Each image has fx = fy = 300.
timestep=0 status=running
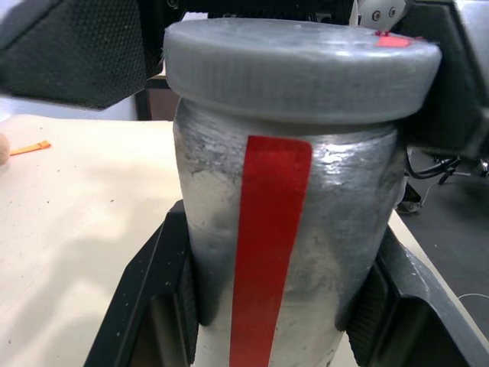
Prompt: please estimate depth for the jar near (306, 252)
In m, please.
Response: The camera is 0.056 m from the jar near (306, 252).

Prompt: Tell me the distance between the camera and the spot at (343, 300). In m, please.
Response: Looks like 0.065 m.

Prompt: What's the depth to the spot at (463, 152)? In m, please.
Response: 0.050 m or so.

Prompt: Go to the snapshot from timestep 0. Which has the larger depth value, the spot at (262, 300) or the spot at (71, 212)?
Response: The spot at (71, 212) sits farther back.

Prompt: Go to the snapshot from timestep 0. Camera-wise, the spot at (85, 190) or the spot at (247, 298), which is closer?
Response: It's the spot at (247, 298).

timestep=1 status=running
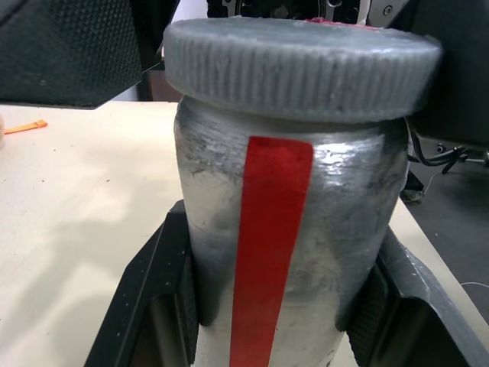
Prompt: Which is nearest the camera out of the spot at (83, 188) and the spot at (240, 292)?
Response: The spot at (240, 292) is closer.

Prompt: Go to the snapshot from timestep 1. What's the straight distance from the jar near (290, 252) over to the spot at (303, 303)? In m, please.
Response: ~0.013 m

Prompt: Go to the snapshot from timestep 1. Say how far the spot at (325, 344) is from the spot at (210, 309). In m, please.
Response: Somewhere around 0.029 m.

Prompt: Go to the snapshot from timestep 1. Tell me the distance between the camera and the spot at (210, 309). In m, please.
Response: Estimated at 0.068 m.

